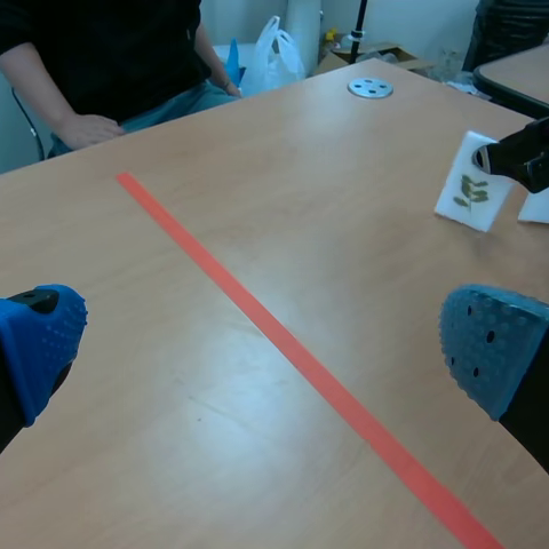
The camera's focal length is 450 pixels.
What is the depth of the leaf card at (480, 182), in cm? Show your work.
Actual size ≈ 6.4 cm
Opposite edges: (450, 170), (508, 194)
Size in the image = √((508 − 450)² + (194 − 170)²) = 63 px
Distance = focal length × actual size ÷ size in the image = 450 × 6.4 ÷ 63 = 45.7 cm
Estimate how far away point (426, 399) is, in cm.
35.9
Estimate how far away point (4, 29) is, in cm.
78.4
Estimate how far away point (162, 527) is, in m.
0.30
